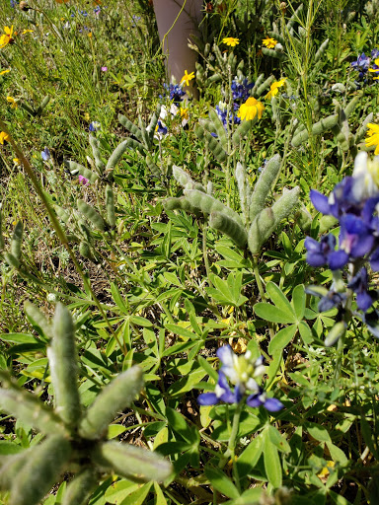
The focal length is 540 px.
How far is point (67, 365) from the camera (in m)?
0.178
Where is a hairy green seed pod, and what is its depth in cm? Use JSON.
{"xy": [64, 367], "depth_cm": 17.7}
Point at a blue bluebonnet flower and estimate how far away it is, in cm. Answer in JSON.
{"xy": [240, 382], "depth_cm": 19.9}
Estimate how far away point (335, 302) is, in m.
0.207
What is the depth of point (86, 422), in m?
0.174
